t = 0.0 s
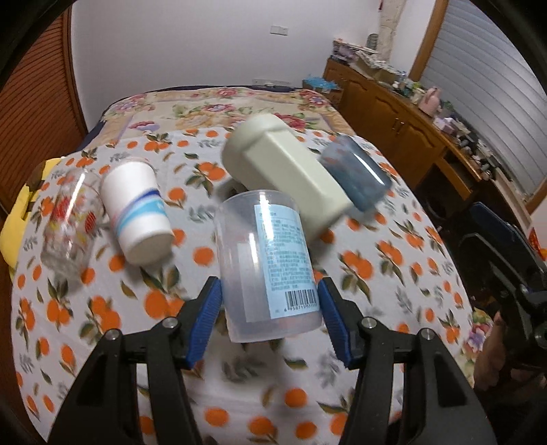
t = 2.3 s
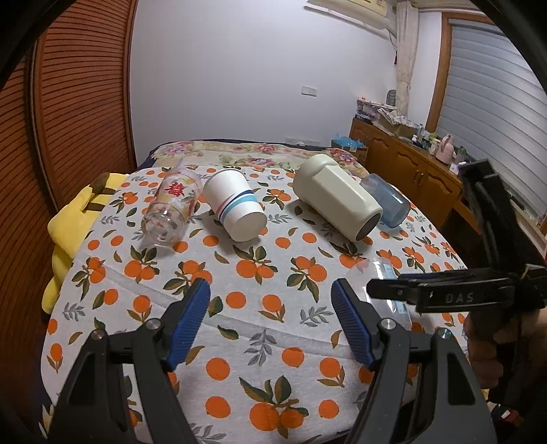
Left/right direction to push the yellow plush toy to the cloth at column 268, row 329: right.
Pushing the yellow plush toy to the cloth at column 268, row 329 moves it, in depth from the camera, closer
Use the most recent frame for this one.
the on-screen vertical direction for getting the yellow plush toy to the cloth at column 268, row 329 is down
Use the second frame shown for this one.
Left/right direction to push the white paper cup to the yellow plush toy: left.
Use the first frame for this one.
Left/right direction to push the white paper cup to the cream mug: right.
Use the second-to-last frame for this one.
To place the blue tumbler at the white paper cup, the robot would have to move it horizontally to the left in the image.
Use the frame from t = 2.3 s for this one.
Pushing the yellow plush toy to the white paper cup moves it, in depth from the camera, closer
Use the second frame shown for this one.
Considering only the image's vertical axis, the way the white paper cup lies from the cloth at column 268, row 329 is up.
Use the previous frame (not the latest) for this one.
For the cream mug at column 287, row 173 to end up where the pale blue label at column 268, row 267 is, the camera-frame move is 1.6 centimeters left, 6.8 centimeters down and 8.9 centimeters back.
